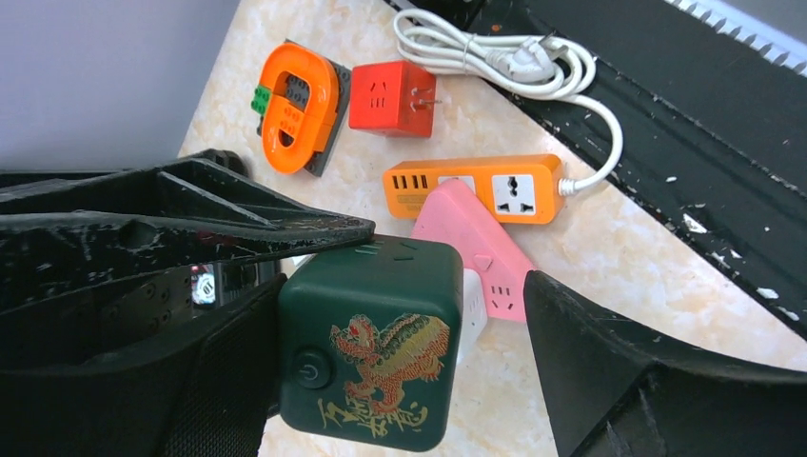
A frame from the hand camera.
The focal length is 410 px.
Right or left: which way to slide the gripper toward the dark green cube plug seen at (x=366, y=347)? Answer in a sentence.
Compared with the jaws, the dark green cube plug seen at (x=366, y=347) is off to the left.
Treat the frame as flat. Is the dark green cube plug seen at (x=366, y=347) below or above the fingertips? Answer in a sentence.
The dark green cube plug seen at (x=366, y=347) appears below the fingertips in the frame.
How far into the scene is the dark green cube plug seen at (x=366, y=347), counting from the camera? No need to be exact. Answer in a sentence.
The dark green cube plug seen at (x=366, y=347) appears at a camera distance of 124 mm.
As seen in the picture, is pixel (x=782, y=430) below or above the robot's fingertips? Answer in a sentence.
Pixel (x=782, y=430) appears below the robot's fingertips in the picture.
